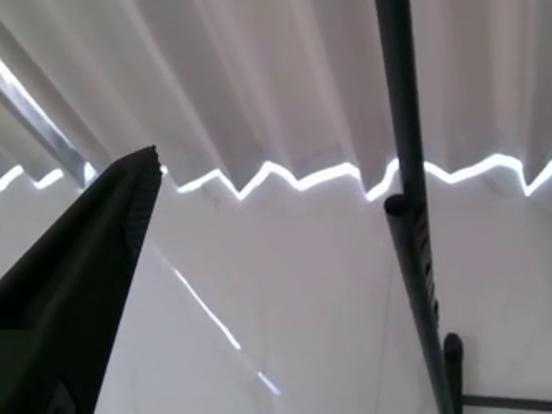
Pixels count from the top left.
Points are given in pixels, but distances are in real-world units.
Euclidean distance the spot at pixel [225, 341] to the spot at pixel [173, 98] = 0.59 m
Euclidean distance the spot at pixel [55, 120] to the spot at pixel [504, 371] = 1.26 m
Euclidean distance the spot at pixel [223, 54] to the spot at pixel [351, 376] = 0.75 m
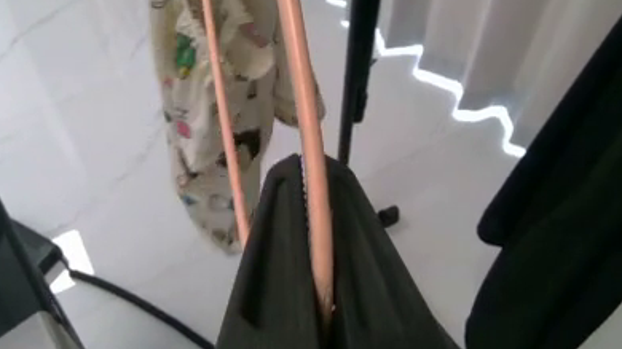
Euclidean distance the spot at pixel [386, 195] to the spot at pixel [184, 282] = 0.60 m
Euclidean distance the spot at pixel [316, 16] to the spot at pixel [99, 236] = 1.14 m
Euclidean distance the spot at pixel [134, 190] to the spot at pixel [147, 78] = 0.46 m
